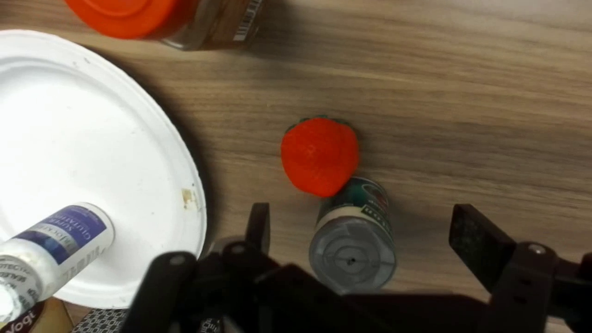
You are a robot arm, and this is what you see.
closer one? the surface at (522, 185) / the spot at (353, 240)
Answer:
spot at (353, 240)
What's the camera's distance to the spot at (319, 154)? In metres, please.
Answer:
0.179
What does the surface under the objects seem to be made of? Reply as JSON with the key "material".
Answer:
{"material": "wood or a wood-look laminate"}
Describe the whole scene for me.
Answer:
A dark gripper reaches over a brown wood-grain surface, with a small green-labelled container and a bright red-orange object between and just beyond its fingers. To the left is a white plate with a white bottle over it, and a clear jar with an orange-red lid is at the top. Part of another item with printed lettering shows at the bottom left.
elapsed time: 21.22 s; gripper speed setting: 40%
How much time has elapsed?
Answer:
The elapsed time is 21.22 s.
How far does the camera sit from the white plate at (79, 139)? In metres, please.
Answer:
0.250
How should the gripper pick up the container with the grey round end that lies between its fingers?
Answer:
Close the fingers gently on its two sides, taking care not to knock the object touching its far end.
